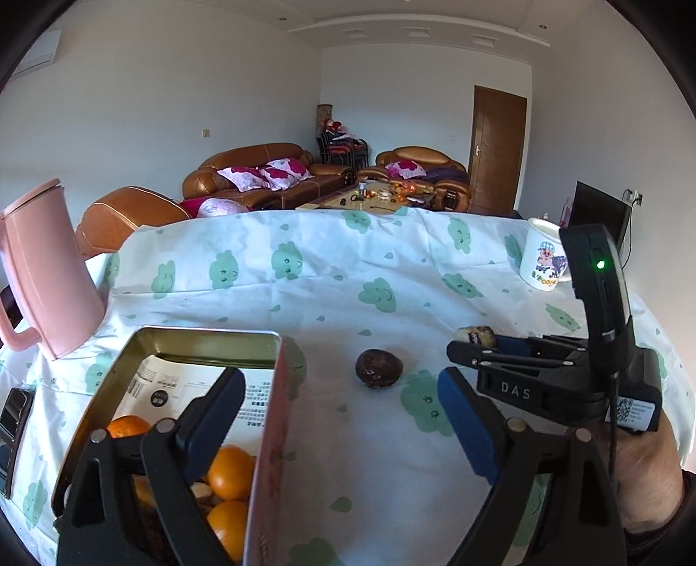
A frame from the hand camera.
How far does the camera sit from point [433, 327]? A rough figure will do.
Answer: 11 in
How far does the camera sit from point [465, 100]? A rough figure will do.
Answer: 117 in
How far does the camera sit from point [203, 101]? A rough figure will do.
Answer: 77 in
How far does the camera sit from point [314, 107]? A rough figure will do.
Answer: 146 in
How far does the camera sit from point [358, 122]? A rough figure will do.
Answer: 150 in
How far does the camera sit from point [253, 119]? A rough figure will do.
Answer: 107 in
